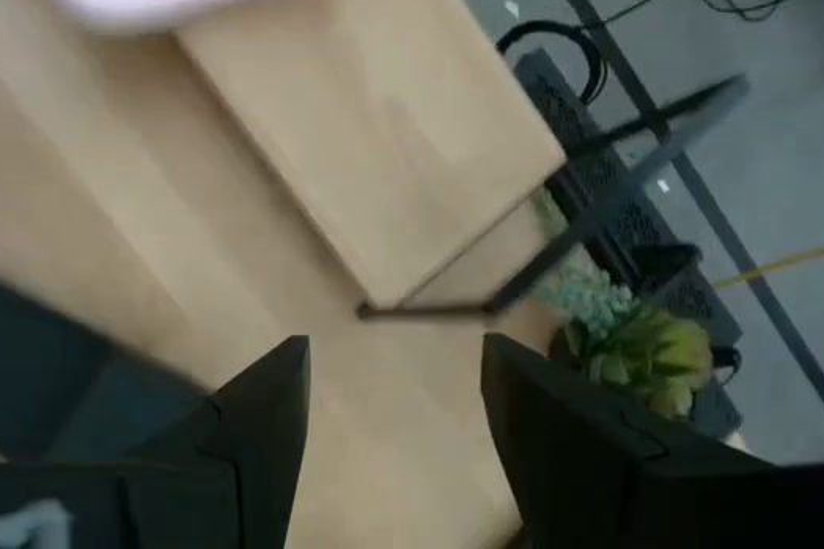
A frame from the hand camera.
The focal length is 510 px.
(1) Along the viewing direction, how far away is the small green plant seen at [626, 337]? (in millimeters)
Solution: 363 millimetres.
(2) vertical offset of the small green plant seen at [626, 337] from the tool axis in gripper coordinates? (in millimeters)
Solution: Down by 118 millimetres.
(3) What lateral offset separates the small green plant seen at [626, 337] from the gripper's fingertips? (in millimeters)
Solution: Right by 190 millimetres.
